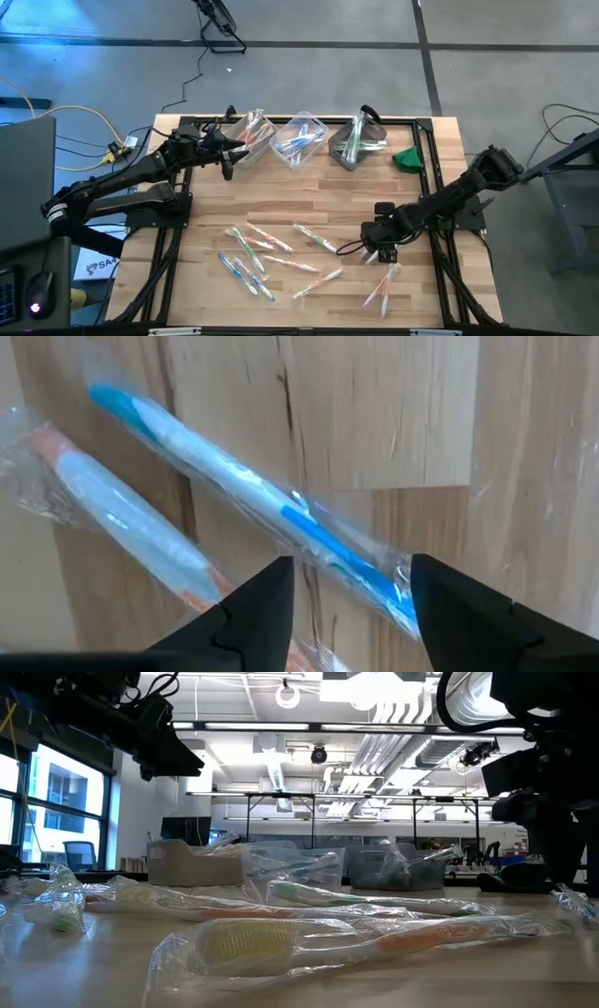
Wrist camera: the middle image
Q1. To get the tool pointing straight at the blue-handled toothbrush near (x=234, y=474), which way do I go and by how much?
A) 38 millimeters to the right, 23 millimeters down
B) 38 millimeters to the right, 23 millimeters up
C) 38 millimeters to the left, 23 millimeters up
D) 38 millimeters to the left, 23 millimeters down
A1. C

Q2. Along the gripper's pointing direction, how far is the fingertip plane from the blue-handled toothbrush near (x=234, y=474), in millimeters?
A2. 15 millimeters.

